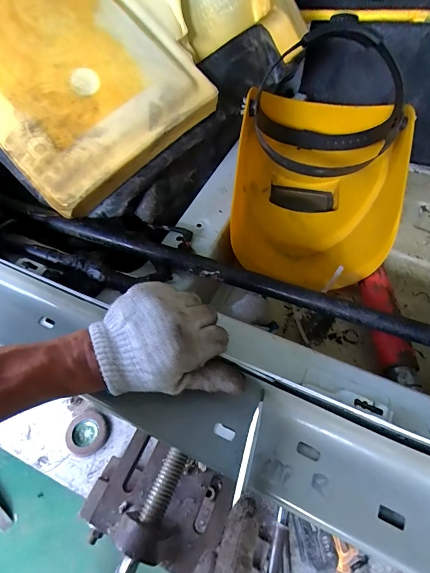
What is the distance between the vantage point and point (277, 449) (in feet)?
0.94

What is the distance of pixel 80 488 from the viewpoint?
674 millimetres

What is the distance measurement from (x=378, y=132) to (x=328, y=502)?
49.3cm

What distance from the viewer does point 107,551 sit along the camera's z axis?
40.92 inches

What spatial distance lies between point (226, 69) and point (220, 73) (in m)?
0.01

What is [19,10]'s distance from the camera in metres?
0.44

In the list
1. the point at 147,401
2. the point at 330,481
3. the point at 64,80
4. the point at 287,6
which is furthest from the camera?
the point at 287,6

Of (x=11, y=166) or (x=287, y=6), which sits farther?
(x=287, y=6)

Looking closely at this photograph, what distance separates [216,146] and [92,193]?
245 millimetres

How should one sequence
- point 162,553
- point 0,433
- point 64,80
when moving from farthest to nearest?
point 0,433
point 64,80
point 162,553

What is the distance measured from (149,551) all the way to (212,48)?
0.69 metres

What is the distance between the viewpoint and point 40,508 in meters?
1.13

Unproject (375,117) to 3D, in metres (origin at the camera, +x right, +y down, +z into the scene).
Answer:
(0.256, -0.268, 0.524)

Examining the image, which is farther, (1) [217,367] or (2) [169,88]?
(2) [169,88]

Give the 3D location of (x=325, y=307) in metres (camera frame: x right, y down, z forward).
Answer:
(0.130, 0.025, 0.384)

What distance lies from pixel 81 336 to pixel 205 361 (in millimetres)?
118

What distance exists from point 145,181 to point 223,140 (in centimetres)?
18.0

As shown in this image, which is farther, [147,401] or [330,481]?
[147,401]

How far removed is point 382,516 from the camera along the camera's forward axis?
259 mm

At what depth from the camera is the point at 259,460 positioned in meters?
0.28

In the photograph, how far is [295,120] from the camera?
1.776 feet

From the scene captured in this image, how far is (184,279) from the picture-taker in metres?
0.43

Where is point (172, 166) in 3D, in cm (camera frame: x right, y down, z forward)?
(-6.3, -17.8, 48.7)
